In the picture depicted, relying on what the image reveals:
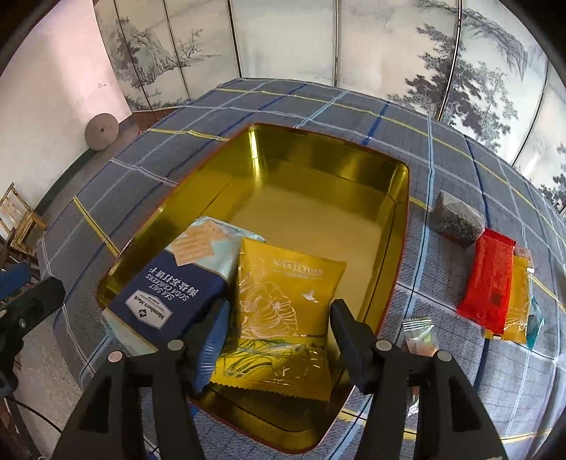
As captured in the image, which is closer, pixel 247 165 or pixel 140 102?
pixel 247 165

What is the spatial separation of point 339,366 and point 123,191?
333mm

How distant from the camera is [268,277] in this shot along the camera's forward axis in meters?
0.126

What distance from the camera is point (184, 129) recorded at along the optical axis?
335 mm

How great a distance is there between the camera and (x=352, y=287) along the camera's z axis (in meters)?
0.162

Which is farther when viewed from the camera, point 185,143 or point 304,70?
point 304,70

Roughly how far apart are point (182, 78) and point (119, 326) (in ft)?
5.137

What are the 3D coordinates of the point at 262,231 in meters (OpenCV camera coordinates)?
(-0.015, -0.011, 0.195)

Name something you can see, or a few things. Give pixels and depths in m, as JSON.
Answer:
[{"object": "gold tin", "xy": [318, 166], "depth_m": 0.229}]

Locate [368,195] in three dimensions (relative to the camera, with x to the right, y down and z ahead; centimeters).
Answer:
(9.5, -5.1, 21.1)

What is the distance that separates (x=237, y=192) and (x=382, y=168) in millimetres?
151

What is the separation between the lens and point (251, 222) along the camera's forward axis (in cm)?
20.2

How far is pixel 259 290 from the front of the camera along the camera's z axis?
0.400 feet

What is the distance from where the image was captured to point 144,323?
9.5 centimetres

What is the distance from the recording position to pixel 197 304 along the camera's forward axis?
0.112 metres

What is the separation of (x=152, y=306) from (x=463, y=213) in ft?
0.872

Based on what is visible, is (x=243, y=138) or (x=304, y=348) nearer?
(x=304, y=348)

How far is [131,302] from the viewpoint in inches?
4.01
